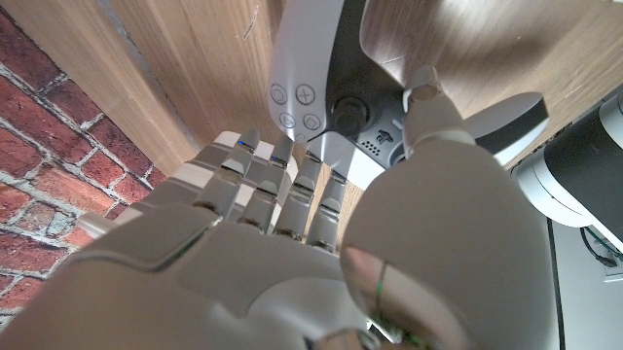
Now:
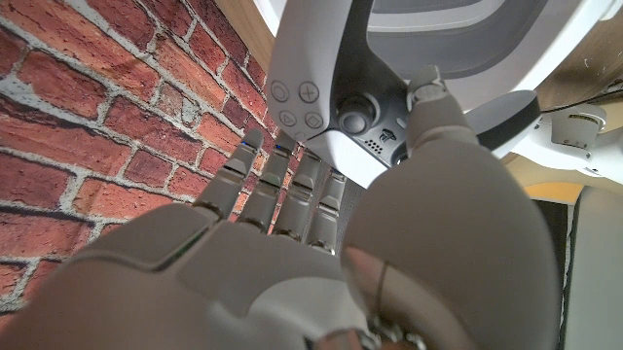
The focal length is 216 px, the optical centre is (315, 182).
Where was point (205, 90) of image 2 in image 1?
[89, 202]
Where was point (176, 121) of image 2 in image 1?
[38, 234]
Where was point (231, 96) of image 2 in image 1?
[120, 202]
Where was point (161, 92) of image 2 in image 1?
[27, 212]
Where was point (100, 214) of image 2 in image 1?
out of view
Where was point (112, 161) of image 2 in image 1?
out of view
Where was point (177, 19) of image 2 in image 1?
[74, 150]
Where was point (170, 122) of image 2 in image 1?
[29, 237]
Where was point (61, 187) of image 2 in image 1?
out of view
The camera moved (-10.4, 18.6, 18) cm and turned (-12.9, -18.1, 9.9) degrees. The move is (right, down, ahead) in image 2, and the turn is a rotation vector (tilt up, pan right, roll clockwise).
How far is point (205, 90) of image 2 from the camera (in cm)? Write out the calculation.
Same point in image 1: (89, 202)
Lens distortion: small, but non-square pixels can throw off triangulation
Depth ≈ 51.2 cm
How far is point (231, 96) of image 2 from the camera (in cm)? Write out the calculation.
Same point in image 1: (120, 202)
Lens distortion: small, but non-square pixels can throw off triangulation
Depth ≈ 57.8 cm
